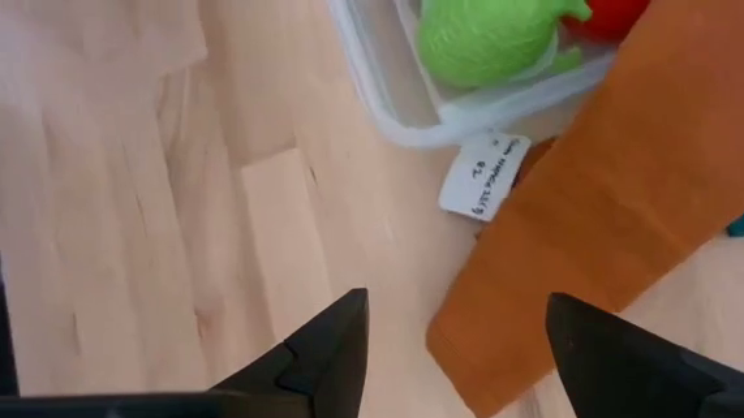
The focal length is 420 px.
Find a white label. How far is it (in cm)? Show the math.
Pixel: (484, 175)
Edge pixels: (462, 215), (501, 133)
Span in pixels = sqrt((501 - 462)**2 + (215 - 133)**2) = 91 px
Actual span ~ 4.9 cm
Depth = focal length * actual span / span in pixels = 420 * 4.9 / 91 = 22.6 cm
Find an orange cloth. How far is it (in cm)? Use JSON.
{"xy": [626, 209], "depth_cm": 16.2}
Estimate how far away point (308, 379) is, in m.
0.062
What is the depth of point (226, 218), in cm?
26.2
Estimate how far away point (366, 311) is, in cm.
9.7
